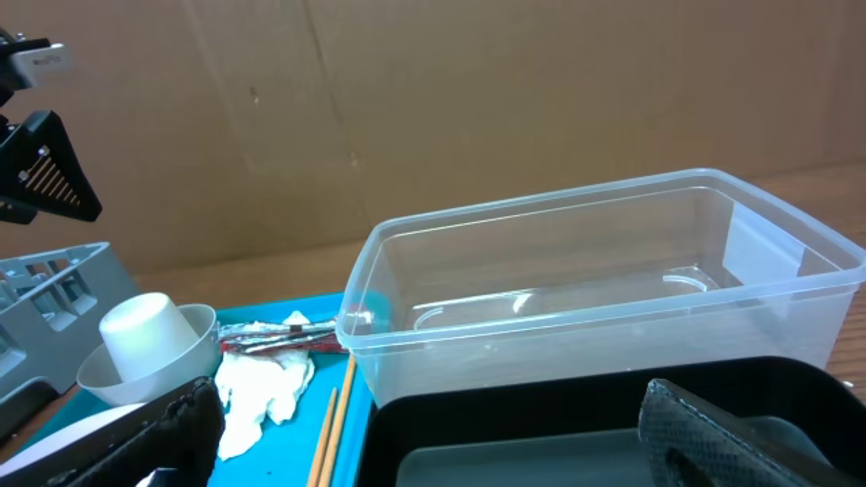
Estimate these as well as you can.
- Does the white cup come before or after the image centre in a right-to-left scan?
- after
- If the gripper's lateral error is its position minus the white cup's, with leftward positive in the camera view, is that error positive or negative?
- negative
